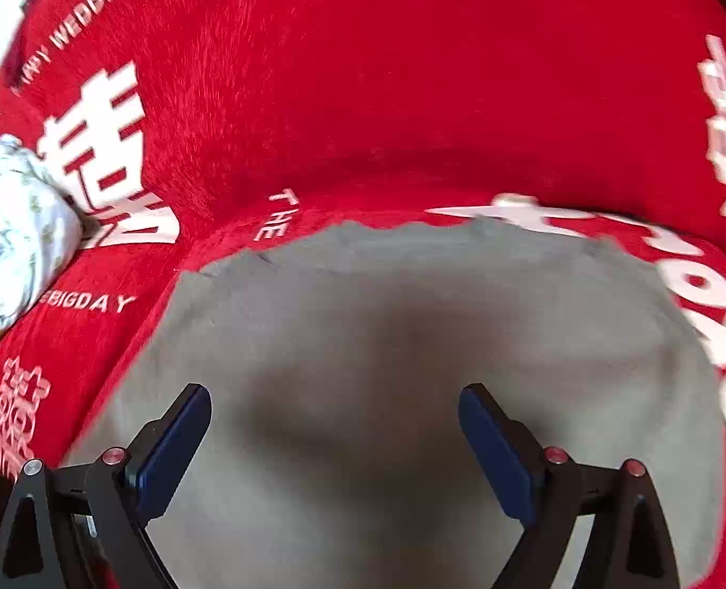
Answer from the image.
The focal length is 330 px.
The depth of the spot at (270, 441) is 6.7 in.
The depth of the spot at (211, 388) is 7.8 in.
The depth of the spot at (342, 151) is 10.7 in.
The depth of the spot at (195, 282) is 10.9 in.
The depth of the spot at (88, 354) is 10.5 in.
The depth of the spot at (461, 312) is 8.3 in.
